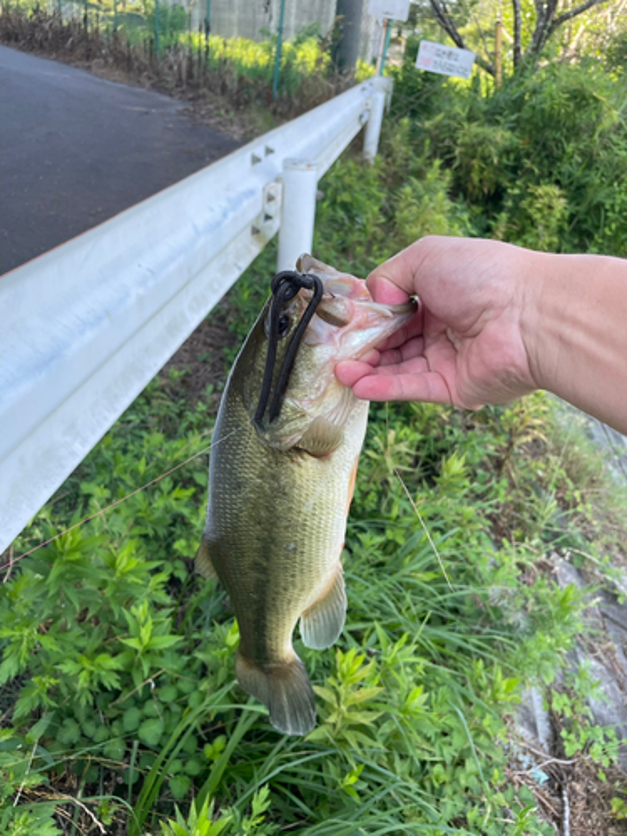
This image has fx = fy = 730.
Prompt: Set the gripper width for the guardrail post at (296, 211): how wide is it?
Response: It's about 0.1m across.

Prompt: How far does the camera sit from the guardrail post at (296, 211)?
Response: Maybe 2.2m.

